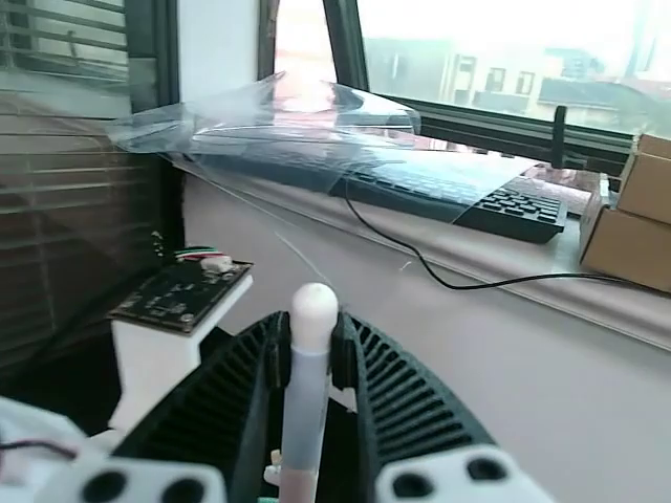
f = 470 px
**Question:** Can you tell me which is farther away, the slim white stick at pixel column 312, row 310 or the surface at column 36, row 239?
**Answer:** surface at column 36, row 239

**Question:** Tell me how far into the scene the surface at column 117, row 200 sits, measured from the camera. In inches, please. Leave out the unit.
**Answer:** 26.6

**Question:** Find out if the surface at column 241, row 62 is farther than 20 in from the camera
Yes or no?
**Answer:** Yes.

